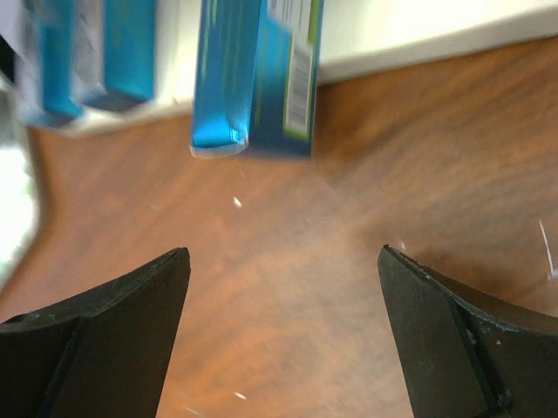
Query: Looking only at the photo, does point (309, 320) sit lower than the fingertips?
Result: yes
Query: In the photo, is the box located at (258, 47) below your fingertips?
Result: no
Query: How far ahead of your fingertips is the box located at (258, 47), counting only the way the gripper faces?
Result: roughly 6.2 cm
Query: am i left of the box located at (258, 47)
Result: no
